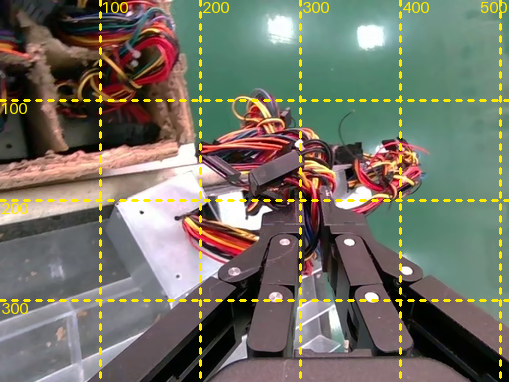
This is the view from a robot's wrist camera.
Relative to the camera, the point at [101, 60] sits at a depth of 31.7 cm.
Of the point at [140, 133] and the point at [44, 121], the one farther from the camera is the point at [140, 133].
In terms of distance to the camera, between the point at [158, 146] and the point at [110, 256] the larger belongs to the point at [110, 256].
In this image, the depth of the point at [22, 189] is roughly 31.2 cm.
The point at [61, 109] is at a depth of 33.4 cm.
